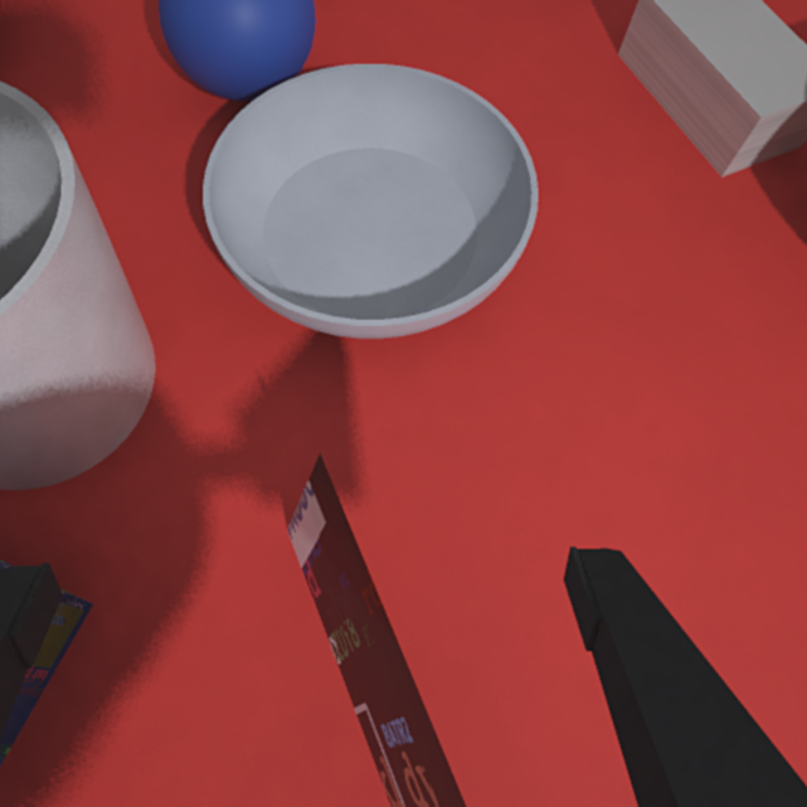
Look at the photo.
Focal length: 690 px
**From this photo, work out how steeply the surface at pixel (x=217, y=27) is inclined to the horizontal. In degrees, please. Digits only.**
62

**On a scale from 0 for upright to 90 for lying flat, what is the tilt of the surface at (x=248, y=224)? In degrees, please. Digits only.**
48

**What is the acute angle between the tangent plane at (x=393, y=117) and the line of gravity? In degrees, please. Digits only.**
39

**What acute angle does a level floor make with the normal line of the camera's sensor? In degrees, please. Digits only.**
65

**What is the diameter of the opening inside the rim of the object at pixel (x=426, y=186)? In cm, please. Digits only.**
11.5

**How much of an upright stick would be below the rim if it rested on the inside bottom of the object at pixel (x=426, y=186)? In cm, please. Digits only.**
2.6

